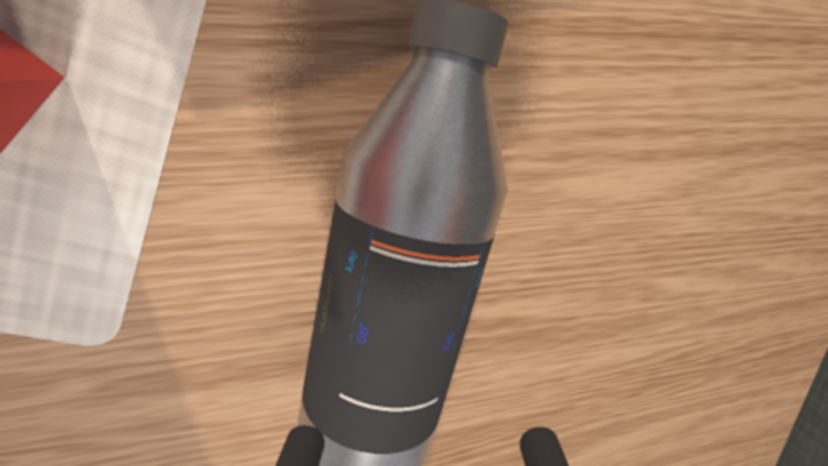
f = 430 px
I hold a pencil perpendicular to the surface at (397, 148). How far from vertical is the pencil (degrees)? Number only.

48

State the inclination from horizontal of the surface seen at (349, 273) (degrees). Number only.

53

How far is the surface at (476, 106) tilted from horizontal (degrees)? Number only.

33

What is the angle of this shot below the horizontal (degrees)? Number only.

64

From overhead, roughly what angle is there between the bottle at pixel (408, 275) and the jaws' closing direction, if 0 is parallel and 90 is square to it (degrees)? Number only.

76

